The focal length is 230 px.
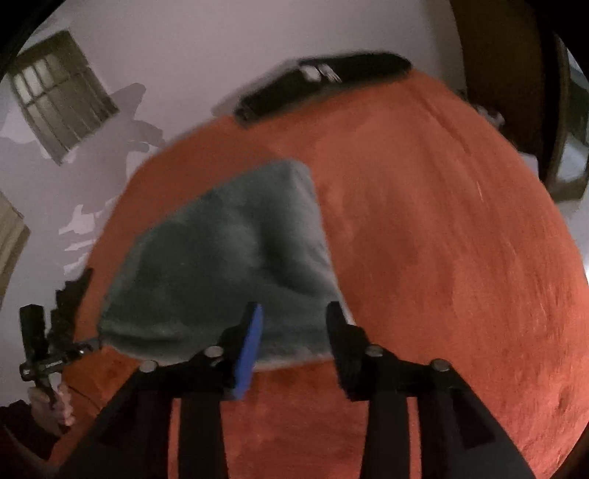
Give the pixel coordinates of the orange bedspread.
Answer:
(442,221)

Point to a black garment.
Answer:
(324, 85)

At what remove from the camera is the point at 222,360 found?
0.079 meters

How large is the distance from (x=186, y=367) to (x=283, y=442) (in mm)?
176

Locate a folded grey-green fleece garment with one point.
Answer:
(228, 265)

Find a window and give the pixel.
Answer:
(59, 107)

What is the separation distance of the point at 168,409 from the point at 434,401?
9.9cm

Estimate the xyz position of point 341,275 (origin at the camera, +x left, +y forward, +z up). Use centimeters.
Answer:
(-5.4, 25.0, -2.9)

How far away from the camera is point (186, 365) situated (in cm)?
7.5

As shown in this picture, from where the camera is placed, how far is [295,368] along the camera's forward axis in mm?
210

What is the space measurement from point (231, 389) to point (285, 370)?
6.29 inches

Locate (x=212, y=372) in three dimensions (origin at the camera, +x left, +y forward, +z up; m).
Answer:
(0.031, 0.073, -0.047)

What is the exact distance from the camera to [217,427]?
50mm

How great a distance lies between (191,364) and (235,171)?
0.409m

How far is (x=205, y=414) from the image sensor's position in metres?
0.055

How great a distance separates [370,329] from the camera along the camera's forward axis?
20.7cm

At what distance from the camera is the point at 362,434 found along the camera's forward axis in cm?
14.7

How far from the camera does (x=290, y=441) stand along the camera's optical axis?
6.44 inches
